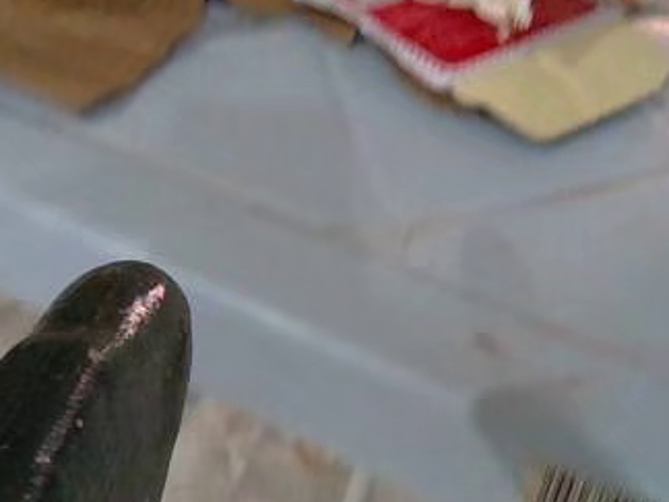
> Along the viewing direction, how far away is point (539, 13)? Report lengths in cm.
Approximately 29.1 centimeters.
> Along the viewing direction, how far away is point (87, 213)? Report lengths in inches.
I'd estimate 8.8 inches.
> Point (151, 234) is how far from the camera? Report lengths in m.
That's 0.218 meters.
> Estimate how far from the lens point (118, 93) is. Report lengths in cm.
Estimated at 26.5 centimeters.
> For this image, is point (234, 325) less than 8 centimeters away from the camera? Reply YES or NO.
NO.
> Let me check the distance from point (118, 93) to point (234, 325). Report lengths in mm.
I'd say 102 millimeters.
